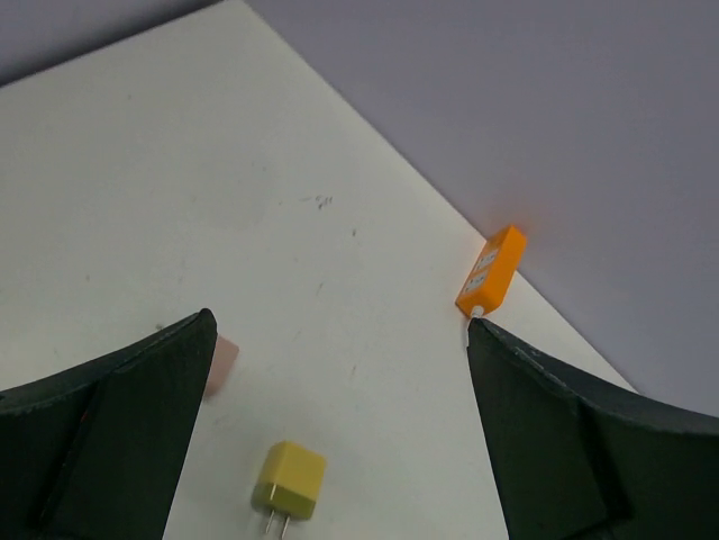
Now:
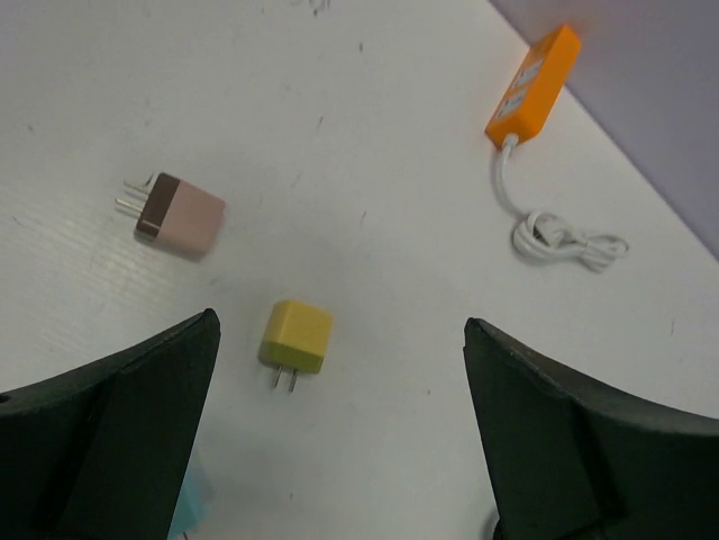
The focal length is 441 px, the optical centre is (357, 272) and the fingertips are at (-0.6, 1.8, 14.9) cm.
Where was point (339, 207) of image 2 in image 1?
[333, 360]
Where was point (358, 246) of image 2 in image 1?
[349, 397]
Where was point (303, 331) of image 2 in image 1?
[298, 473]
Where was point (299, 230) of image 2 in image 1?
[297, 378]
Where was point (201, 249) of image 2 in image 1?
[212, 389]
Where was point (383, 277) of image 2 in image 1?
[371, 426]
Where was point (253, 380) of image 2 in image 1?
[244, 525]
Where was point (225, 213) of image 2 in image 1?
[237, 358]
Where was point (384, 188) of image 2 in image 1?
[372, 346]
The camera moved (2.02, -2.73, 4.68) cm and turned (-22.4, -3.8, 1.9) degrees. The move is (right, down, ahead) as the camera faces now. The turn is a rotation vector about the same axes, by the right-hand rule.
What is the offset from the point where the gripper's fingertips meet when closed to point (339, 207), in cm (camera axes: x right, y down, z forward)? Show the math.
Same point in image 1: (333, 360)
Lens distortion: small
With the camera's turn undone = (333, 360) rotated by (22.4, 3.8, -1.9) degrees = (363, 186)
Parallax in x = 363 - 339 = 24 px
Pixels from centre = 363 - 357 = 6 px
Depth = (focal length · move right - pixels from centre · move ahead) / parallax = (441 · 2.02 - 6 · 4.68) / 24 = (890.82 - 28.08) / 24 = 862.74 / 24 = 35.9 cm
Right of the camera = (x - centre x) · depth / focal length = (339 - 357) · 35.9 / 441 = -1.5 cm
Down from the camera = (y - centre y) · depth / focal length = (207 - 272) · 35.9 / 441 = -5.3 cm
From the fingertips = (right, down, depth) - fingertips = (-1.5, -5.3, 35.9) - (-0.6, 1.8, 14.9) = (-0.9, -7.1, 21.0) cm
Between the fingers? no
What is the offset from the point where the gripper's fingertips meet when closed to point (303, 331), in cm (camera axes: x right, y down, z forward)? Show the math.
Same point in image 1: (298, 473)
Lens distortion: small
With the camera's turn undone = (298, 473) rotated by (22.4, 3.8, -1.9) degrees = (335, 289)
Parallax in y = 289 - 331 = -42 px
Pixels from centre = 289 - 272 = 17 px
Depth = (focal length · move down - pixels from centre · move ahead) / parallax = (441 · (-2.73) - 17 · 4.68) / (-42) = (-1203.93 - 79.56) / (-42) = -1283.49 / (-42) = 30.6 cm
Right of the camera = (x - centre x) · depth / focal length = (303 - 357) · 30.6 / 441 = -3.7 cm
Down from the camera = (y - centre y) · depth / focal length = (331 - 272) · 30.6 / 441 = 4.1 cm
From the fingertips = (right, down, depth) - fingertips = (-3.7, 4.1, 30.6) - (-0.6, 1.8, 14.9) = (-3.1, 2.3, 15.7) cm
Between the fingers? no
